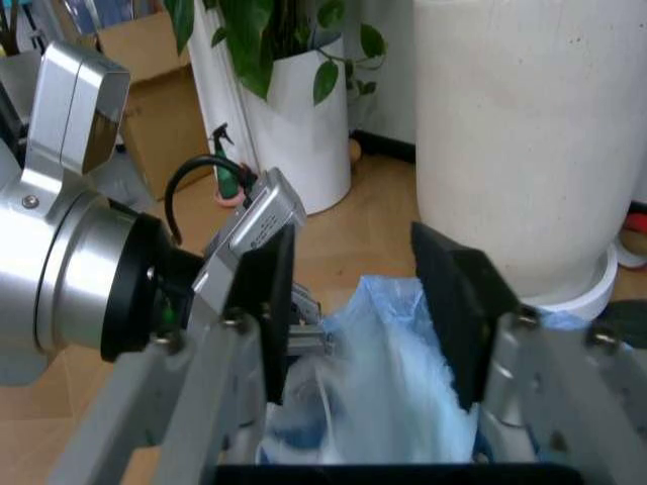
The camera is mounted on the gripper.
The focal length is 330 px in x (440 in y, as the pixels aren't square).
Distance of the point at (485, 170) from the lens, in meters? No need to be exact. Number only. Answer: 0.54
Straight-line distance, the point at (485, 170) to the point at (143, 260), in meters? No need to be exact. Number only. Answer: 0.53
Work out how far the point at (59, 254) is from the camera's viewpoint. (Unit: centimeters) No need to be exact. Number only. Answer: 16
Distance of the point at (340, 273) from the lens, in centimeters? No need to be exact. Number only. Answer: 96
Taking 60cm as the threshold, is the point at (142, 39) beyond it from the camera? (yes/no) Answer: Yes
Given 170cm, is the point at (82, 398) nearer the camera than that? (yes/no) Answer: Yes
